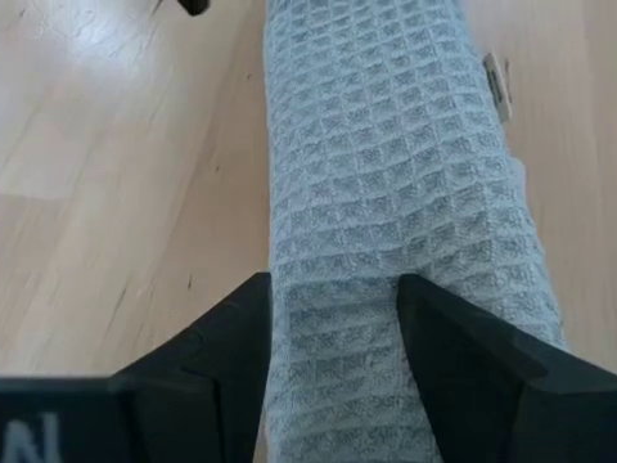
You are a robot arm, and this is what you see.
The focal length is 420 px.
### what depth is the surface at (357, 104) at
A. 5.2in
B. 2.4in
A

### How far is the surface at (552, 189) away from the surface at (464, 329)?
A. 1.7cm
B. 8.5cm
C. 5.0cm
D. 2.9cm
B

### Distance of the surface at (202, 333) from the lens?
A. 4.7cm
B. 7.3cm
B

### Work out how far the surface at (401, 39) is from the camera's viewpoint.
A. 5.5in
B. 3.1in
A

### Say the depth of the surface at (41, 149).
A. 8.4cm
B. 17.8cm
B

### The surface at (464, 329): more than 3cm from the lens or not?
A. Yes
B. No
A

